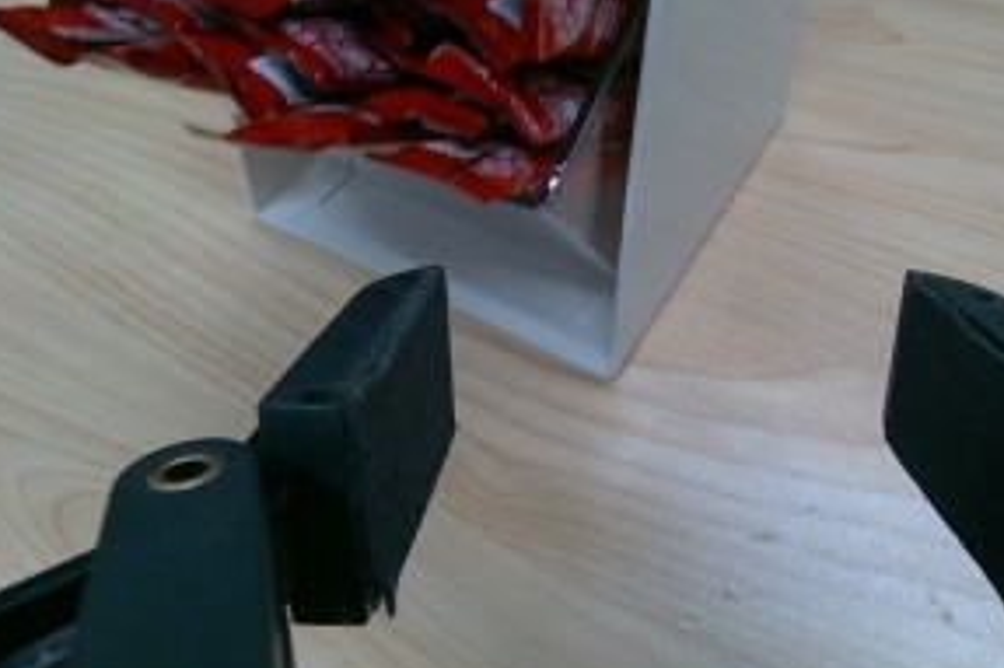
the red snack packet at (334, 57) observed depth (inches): 5.5
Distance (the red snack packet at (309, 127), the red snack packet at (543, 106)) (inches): 1.6
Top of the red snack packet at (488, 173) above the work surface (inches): 3.5
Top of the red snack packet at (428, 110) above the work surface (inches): 3.5
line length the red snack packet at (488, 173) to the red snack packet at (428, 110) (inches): 0.8
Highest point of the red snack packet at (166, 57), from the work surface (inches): 4.1
